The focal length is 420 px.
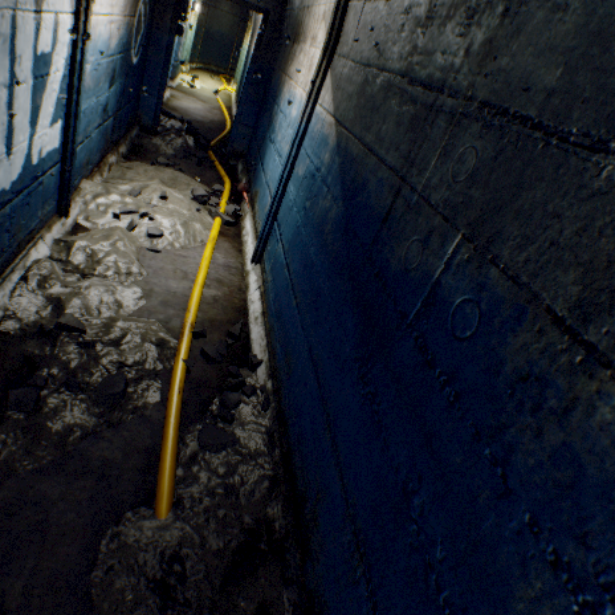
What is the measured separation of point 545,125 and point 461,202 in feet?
0.97

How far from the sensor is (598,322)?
2.73 ft

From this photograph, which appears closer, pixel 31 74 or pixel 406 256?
pixel 406 256

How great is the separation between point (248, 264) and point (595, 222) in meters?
3.29

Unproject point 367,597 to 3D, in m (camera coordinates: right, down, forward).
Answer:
(0.17, 0.86, 1.34)

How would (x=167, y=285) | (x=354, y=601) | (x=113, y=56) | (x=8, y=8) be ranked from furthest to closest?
1. (x=113, y=56)
2. (x=167, y=285)
3. (x=8, y=8)
4. (x=354, y=601)

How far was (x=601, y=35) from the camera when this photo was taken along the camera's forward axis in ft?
3.04

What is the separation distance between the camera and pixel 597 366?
2.69 feet

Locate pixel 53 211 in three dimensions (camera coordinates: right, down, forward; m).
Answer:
(-1.97, -0.75, 3.14)

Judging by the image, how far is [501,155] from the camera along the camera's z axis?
116cm

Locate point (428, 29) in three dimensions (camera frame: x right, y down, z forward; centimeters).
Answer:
(49, -112, 167)

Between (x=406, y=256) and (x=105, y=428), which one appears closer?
(x=406, y=256)

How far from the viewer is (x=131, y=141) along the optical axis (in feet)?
18.6

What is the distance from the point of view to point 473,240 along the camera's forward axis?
3.92 feet

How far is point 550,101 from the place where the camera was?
40.6 inches

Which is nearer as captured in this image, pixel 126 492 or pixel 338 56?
pixel 126 492

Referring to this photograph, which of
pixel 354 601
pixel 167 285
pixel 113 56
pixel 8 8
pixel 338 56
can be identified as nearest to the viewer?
pixel 354 601

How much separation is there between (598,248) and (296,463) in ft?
5.26

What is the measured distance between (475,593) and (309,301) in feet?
5.12

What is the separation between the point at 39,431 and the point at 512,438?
6.31ft

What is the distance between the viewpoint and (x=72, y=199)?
11.5 feet

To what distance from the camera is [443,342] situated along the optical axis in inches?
48.6

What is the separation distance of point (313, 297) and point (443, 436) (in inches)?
49.4
